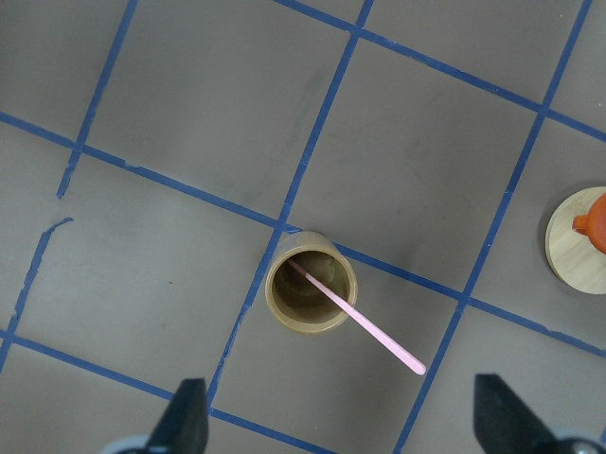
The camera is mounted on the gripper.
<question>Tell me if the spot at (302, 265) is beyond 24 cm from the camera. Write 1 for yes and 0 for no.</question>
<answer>1</answer>
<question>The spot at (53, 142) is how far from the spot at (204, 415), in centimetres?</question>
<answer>46.7 cm</answer>
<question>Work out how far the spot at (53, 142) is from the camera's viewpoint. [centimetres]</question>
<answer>49.9 cm</answer>
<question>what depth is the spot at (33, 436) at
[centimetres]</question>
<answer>52.4 cm</answer>
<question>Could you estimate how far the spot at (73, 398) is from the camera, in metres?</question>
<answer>0.522 m</answer>
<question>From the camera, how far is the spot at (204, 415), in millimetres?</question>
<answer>142 mm</answer>
